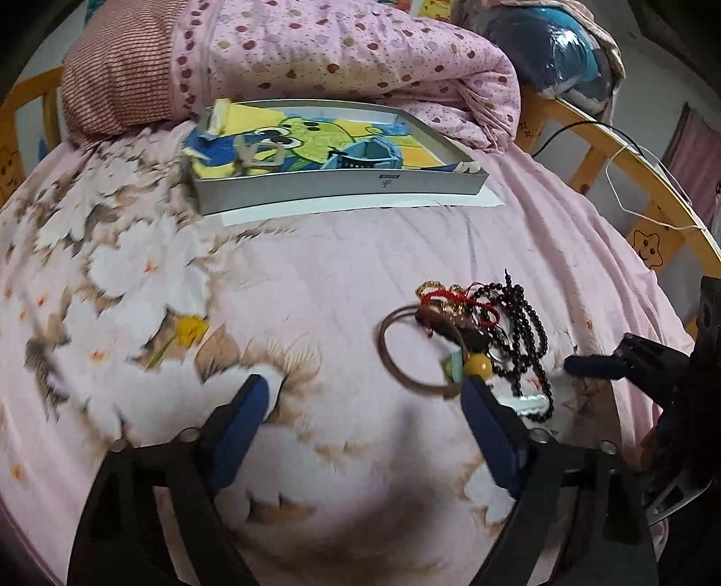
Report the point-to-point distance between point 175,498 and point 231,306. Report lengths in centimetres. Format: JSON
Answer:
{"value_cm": 12.2}
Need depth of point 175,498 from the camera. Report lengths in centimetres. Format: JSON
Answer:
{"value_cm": 4.2}
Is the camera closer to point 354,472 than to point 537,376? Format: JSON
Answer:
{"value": true}
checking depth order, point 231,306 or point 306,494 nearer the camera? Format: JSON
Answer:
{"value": "point 306,494"}
